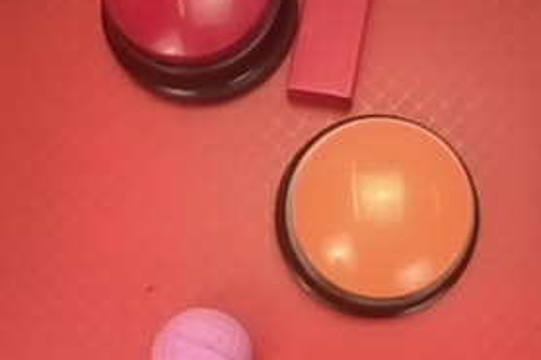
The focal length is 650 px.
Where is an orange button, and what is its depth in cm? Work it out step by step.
Position in the image: (378, 211)
Opposite edges: (288, 259), (466, 171)
Apparent size = sqrt((466 - 288)**2 + (259 - 171)**2) = 199 px
Real size ~ 8.0 cm
Depth = focal length * real size / apparent size = 650 * 8.0 / 199 = 26.1 cm
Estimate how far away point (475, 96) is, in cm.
28.9
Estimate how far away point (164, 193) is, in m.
0.28
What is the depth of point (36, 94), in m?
0.28
